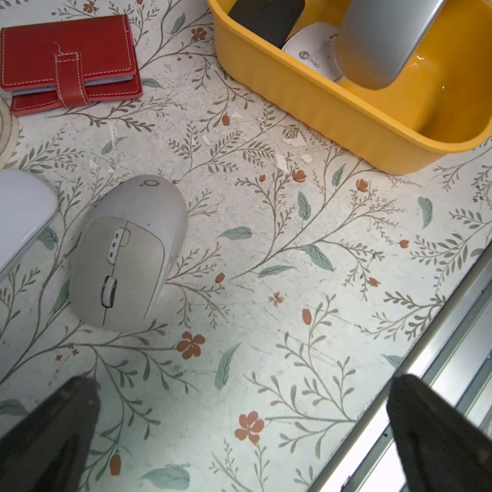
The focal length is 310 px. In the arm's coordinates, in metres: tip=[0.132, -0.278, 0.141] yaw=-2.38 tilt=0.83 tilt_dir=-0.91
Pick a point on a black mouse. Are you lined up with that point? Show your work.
Black mouse: pixel (268, 9)
Going straight down, the gripper lands at: (217, 361)
Gap right in the image ≈ 0.039 m
Gap up in the image ≈ 0.281 m
Image right, in the arm's axes = (cos(yaw), sin(yaw)) = (cos(-2.38), sin(-2.38)) = (-0.724, -0.690)
Image up, in the arm's axes = (-sin(yaw), cos(yaw)) = (0.690, -0.724)
Move = gap right * image right + gap up * image up = 0.039 * (-0.724, -0.690) + 0.281 * (0.690, -0.724) = (0.166, -0.230) m
New position = tip + move = (0.132, -0.278) + (0.166, -0.230) = (0.298, -0.508) m
Length of the move = sqrt(0.166^2 + (-0.230)^2) = 0.284 m
Lined up (within 0.02 m)? 0.284 >= 0.02, so no
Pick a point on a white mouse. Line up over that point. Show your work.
White mouse: pixel (136, 230)
Going straight down, the gripper lands at: (217, 361)
Gap right in the image ≈ -0.056 m
Gap up in the image ≈ 0.074 m
Image right, in the arm's axes = (cos(yaw), sin(yaw)) = (cos(-2.38), sin(-2.38)) = (-0.724, -0.690)
Image up, in the arm's axes = (-sin(yaw), cos(yaw)) = (0.690, -0.724)
Move = gap right * image right + gap up * image up = -0.056 * (-0.724, -0.690) + 0.074 * (0.690, -0.724) = (0.092, -0.015) m
New position = tip + move = (0.132, -0.278) + (0.092, -0.015) = (0.224, -0.293) m
Length of the move = sqrt(0.092^2 + (-0.015)^2) = 0.093 m
Lined up to begin with (within 0.02 m)? 0.093 >= 0.02, so no
